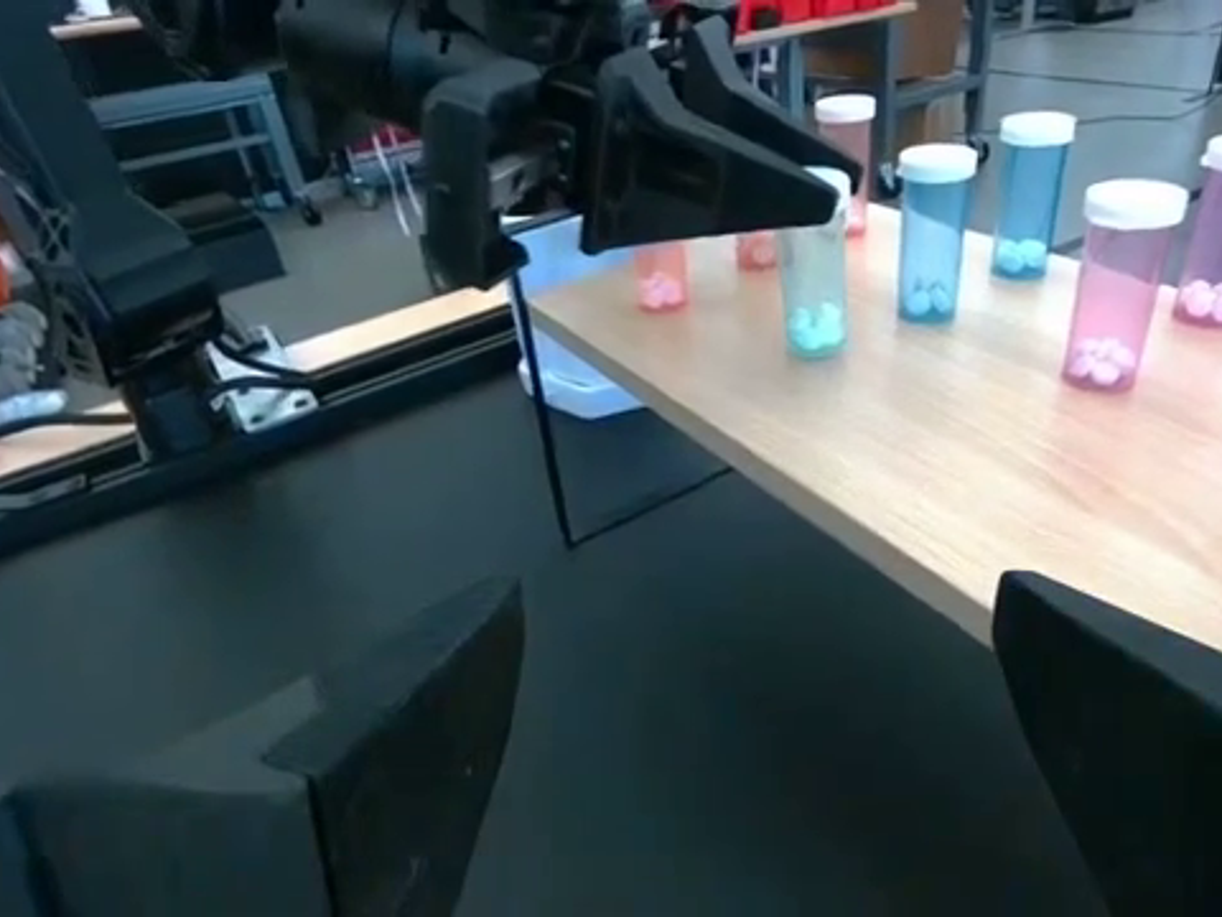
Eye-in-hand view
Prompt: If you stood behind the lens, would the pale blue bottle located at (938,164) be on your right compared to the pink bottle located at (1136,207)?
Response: No.

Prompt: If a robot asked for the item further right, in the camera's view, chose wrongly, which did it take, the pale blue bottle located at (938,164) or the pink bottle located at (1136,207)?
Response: The pale blue bottle.

